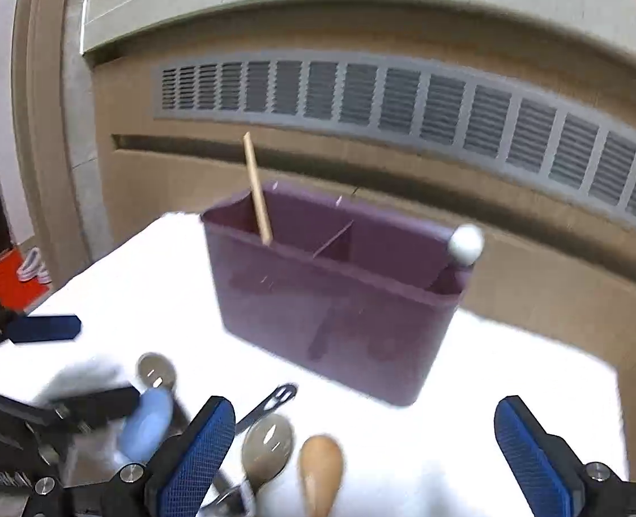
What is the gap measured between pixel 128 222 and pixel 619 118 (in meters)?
0.674

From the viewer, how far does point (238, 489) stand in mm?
167

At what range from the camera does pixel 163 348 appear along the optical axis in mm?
264

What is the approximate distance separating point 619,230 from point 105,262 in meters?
0.531

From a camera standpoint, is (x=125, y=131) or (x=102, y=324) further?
(x=125, y=131)

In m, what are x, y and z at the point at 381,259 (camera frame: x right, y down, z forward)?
(0.047, 0.000, 0.256)

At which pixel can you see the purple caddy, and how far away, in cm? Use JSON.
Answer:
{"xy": [333, 308], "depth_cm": 20.4}

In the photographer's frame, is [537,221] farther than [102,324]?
No

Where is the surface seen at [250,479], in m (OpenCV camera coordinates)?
(-0.045, 0.128, 0.175)

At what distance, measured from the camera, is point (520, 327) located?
0.947ft

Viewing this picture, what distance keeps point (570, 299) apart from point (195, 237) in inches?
16.14

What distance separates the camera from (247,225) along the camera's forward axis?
0.283 m

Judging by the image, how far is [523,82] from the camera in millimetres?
207

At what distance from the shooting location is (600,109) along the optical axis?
0.593ft

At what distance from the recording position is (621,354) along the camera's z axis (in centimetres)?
23.5

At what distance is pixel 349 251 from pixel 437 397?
0.423 ft

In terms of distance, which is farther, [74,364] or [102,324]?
[102,324]

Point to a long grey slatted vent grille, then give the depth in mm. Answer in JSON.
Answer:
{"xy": [423, 108], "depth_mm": 257}

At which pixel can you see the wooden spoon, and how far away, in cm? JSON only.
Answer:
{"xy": [319, 474], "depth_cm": 17.7}

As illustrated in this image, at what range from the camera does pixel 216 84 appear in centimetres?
34.5
